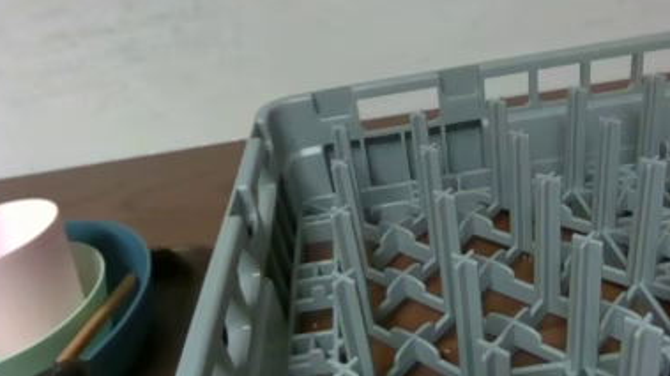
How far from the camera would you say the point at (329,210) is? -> 17.5 in.
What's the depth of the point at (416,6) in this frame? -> 22.3 in.
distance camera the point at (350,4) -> 22.4 in.
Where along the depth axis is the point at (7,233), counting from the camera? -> 14.3 in.
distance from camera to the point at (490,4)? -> 22.1 in.
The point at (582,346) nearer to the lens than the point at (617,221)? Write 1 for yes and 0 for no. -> 1
